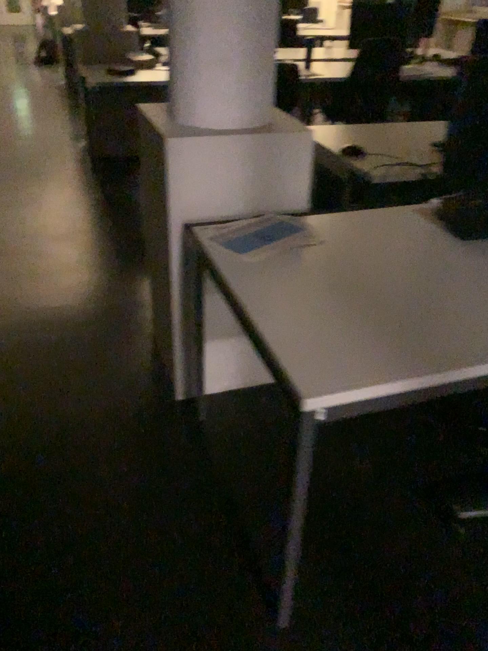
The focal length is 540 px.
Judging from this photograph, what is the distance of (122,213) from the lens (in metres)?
3.53

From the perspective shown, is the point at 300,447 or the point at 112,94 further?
the point at 112,94

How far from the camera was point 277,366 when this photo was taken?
102 centimetres

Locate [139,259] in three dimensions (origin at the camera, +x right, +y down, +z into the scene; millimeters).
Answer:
(-572, -327, 3016)

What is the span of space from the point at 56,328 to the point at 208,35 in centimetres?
144

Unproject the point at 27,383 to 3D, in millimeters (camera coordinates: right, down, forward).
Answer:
(-823, 251, 2082)

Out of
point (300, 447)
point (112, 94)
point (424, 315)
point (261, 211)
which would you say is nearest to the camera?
point (300, 447)

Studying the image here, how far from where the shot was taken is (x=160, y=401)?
2.03 m

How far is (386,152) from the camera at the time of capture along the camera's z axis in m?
2.33

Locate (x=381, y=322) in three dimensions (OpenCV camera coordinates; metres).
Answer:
(0.30, 0.01, 1.16)

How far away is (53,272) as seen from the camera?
9.43 feet

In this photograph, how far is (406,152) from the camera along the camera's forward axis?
7.59 ft

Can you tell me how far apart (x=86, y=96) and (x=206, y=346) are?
97.6 inches

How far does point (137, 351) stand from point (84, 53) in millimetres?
3019

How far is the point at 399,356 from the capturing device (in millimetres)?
1056

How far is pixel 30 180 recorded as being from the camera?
3.99 metres

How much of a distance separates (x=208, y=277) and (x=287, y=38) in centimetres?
339

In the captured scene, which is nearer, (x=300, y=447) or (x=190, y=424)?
(x=300, y=447)

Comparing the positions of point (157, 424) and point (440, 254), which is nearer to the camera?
point (440, 254)

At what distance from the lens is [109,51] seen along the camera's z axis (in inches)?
163

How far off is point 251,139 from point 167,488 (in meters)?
1.10

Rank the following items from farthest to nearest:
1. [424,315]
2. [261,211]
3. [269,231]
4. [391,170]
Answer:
1. [391,170]
2. [261,211]
3. [269,231]
4. [424,315]

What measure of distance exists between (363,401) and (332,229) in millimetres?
740
